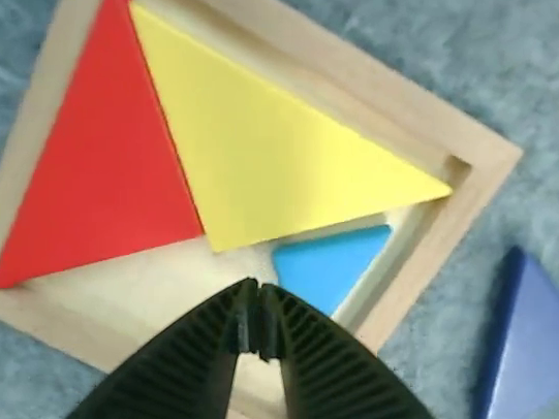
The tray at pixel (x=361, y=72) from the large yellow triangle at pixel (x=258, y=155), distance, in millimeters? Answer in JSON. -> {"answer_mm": 34}
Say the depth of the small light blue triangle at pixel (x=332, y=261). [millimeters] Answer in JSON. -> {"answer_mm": 134}
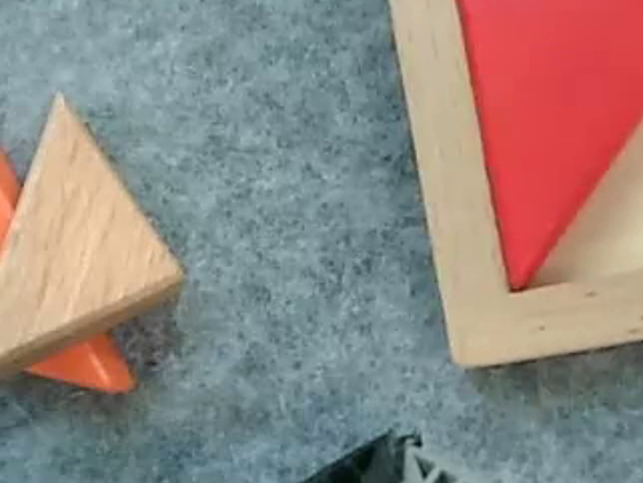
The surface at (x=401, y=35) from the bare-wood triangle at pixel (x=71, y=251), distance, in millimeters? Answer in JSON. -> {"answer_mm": 56}
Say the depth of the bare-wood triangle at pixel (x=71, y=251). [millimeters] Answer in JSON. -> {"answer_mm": 135}
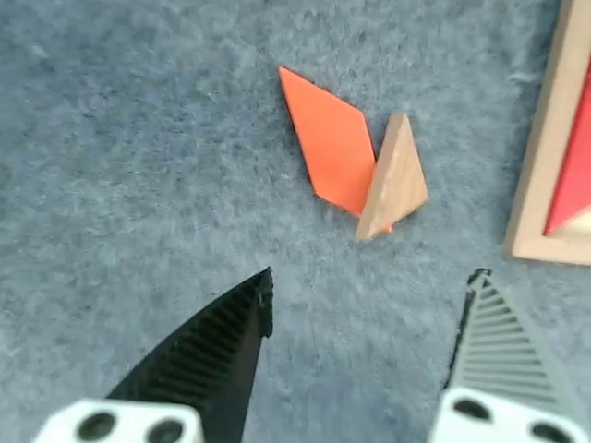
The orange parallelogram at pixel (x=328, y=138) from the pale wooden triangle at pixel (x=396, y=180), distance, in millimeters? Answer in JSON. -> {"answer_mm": 29}
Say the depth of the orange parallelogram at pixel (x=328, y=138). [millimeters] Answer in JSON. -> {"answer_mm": 151}
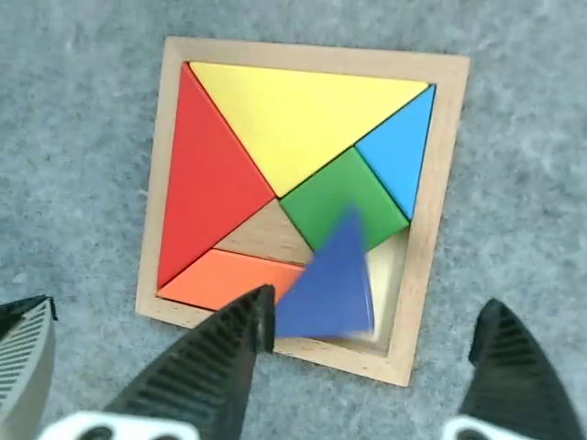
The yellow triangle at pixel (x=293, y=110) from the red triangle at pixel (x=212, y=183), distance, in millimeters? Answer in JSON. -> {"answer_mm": 45}
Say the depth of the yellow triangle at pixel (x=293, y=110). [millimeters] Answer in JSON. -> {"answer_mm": 159}
